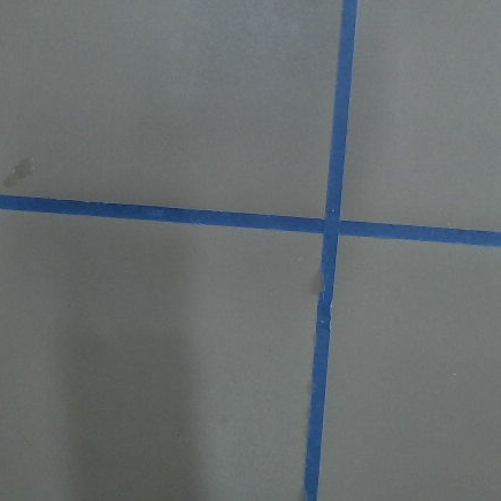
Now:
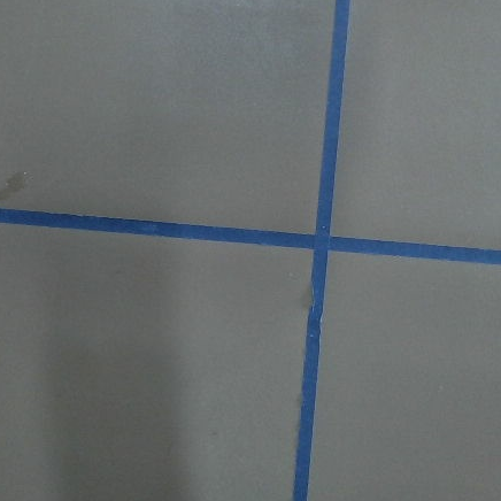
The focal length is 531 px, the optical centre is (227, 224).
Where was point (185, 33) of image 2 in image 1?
[191, 15]
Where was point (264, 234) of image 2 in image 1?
[273, 219]
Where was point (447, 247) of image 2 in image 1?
[461, 230]
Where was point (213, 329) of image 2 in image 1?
[222, 315]
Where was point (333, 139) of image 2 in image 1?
[343, 121]
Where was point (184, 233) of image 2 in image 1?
[192, 219]
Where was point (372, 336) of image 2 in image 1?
[384, 321]
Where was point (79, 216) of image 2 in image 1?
[87, 202]
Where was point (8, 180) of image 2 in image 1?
[15, 167]
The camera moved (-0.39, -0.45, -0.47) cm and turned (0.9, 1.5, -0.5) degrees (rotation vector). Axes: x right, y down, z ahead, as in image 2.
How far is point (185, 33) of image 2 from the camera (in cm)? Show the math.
In image 1: (191, 15)
Lens distortion: small
Without the rotation = (191, 15) rotated by (-0.9, -1.5, 0.5) degrees = (179, 24)
Shift in y = 24 - 33 = -9 px, too small to triangulate
Depth by eye ≈ 37.2 cm
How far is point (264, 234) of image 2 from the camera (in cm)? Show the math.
In image 1: (273, 219)
Lens distortion: small
Without the rotation = (273, 219) rotated by (-0.9, -1.5, 0.5) degrees = (259, 228)
Shift in y = 228 - 234 = -6 px, too small to triangulate
Depth by eye ≈ 37.0 cm
